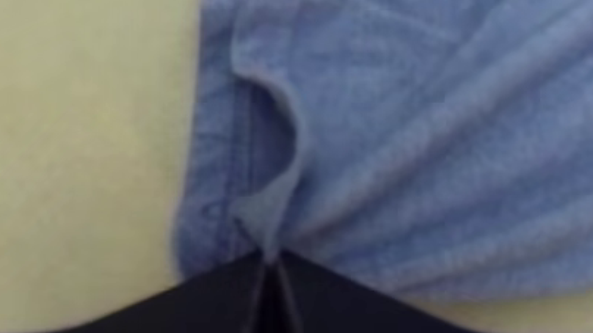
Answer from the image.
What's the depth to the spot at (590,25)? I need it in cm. Approx. 17.6 cm
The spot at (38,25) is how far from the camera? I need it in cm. Approx. 17.7 cm
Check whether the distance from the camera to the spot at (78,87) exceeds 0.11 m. Yes
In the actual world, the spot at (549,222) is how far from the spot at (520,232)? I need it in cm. Approx. 1.3 cm
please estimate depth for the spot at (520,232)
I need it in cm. Approx. 16.0 cm
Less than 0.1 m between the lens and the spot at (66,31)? No
